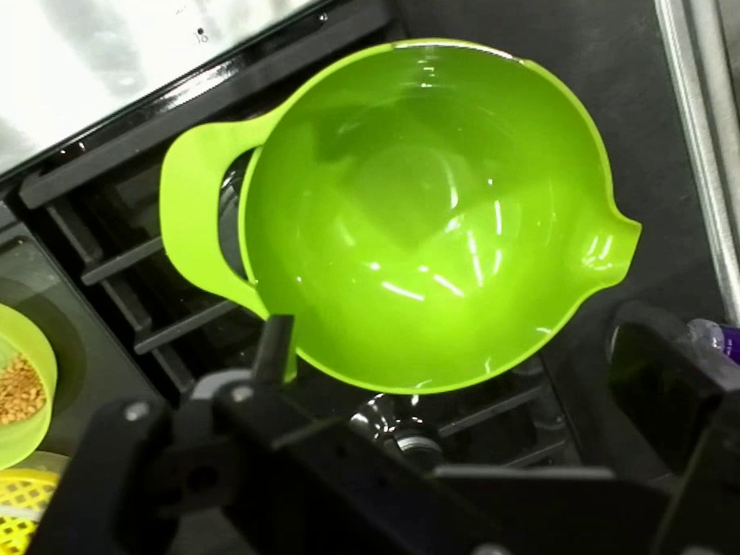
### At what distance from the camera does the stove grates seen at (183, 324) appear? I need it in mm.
Roughly 416 millimeters.

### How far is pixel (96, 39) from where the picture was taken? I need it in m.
It's roughly 0.356 meters from the lens.

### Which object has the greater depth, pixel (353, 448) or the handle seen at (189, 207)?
It would be the handle seen at (189, 207).

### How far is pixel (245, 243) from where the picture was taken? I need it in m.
0.297 meters.

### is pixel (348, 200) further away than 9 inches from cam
Yep

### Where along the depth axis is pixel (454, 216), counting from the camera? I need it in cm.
Depth: 37.4 centimeters.

